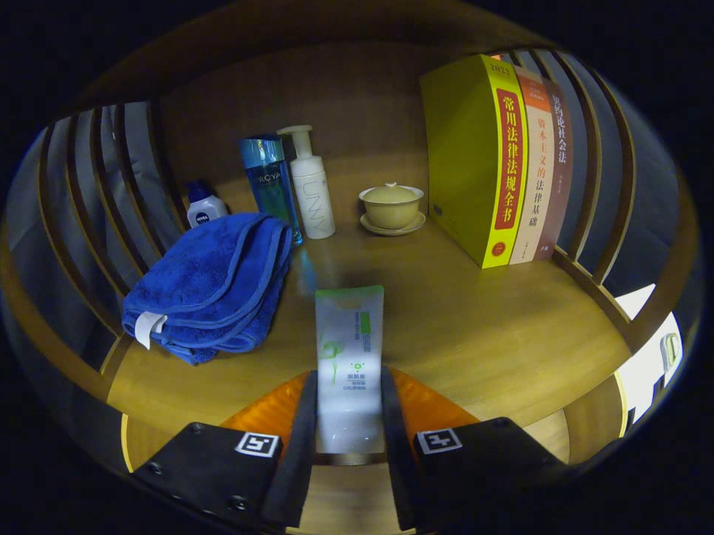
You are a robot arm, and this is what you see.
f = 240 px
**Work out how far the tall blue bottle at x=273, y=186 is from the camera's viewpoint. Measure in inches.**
11.4

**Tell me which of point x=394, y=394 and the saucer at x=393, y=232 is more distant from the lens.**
saucer at x=393, y=232

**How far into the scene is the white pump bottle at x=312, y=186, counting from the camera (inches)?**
12.6

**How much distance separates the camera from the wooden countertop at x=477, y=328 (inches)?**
7.6

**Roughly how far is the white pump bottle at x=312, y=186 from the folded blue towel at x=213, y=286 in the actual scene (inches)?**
8.3

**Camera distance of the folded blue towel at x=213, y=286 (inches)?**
7.3

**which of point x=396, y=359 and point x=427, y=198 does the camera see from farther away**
point x=427, y=198

